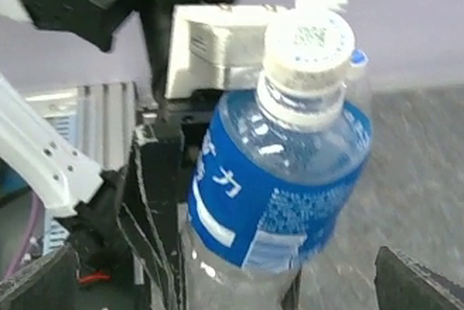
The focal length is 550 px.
In image terms, the vertical direction the round white cap located at [310, 43] must move to reach the blue label is down.
the way the round white cap located at [310, 43] has to move sideways to be horizontally centred in the shot: left.
Vertical direction in the photo, the blue label to the bottle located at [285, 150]: up.
